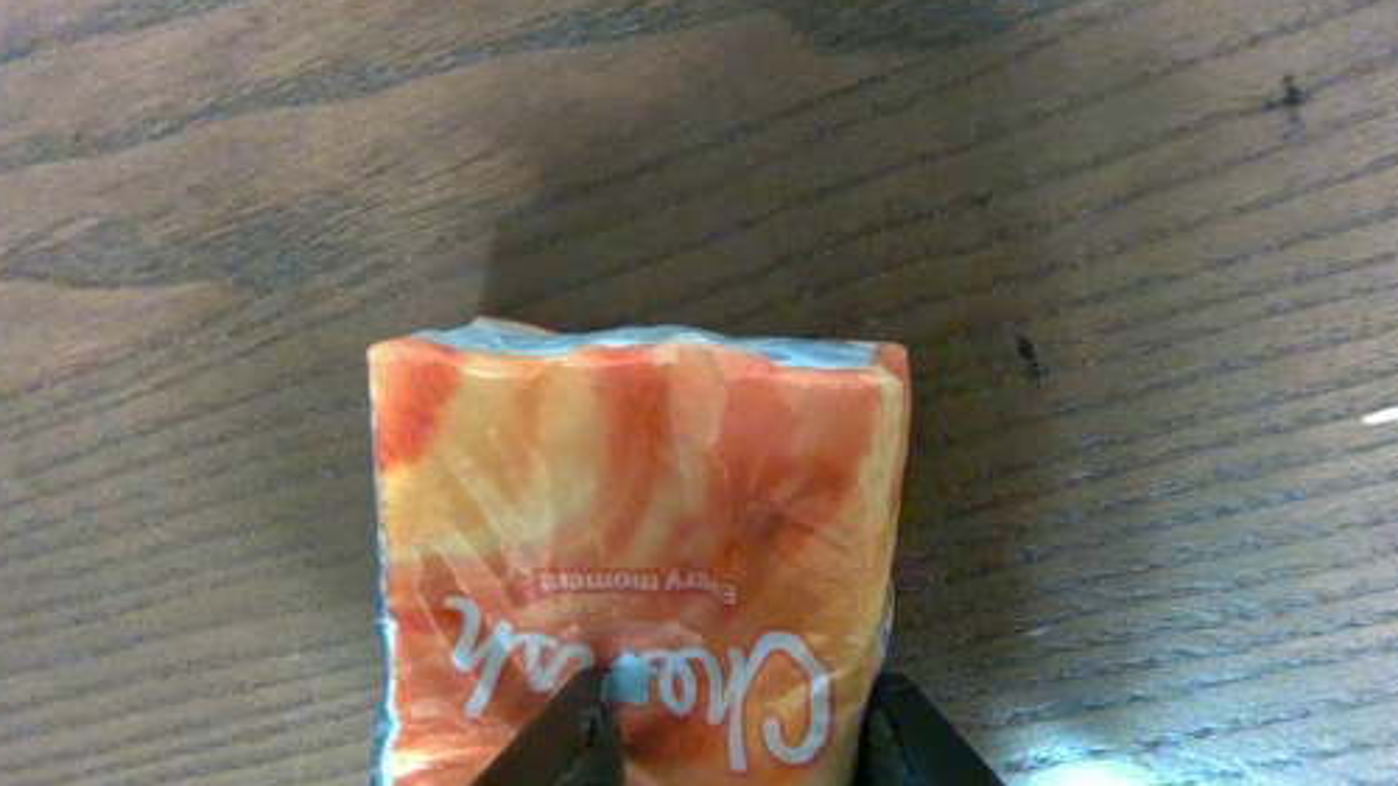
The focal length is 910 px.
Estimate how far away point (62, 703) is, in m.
0.130
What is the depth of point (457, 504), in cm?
9.0
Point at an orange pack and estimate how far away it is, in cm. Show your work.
Position in the image: (641, 474)
Endpoints: (383, 590), (884, 628)
Size in the image = sqrt((884 - 383)^2 + (628 - 590)^2) = 502 px
True size: about 5.1 cm
Depth = focal length * true size / size in the image = 910 * 5.1 / 502 = 9.2 cm
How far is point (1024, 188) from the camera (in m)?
0.102
